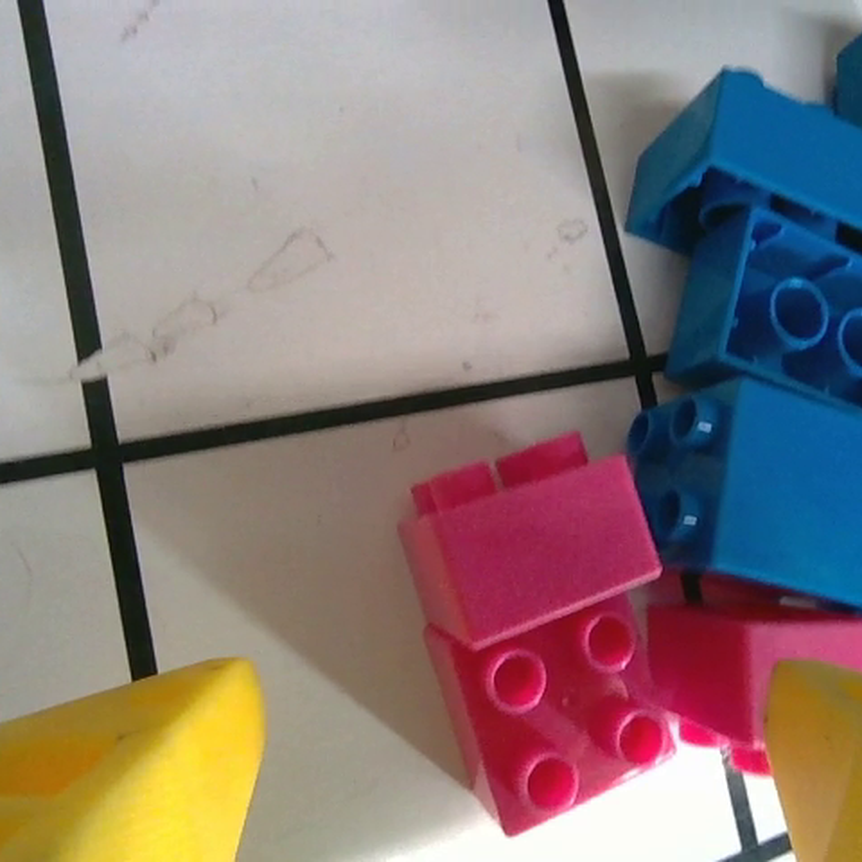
The square blue plastic brick at (782, 306) stays put; if you carried the pink brick at (514, 557) there, would you move it right or left across the image?
right

In the picture, does the path from the pink brick at (514, 557) to the square blue plastic brick at (782, 306) go down or up?
up

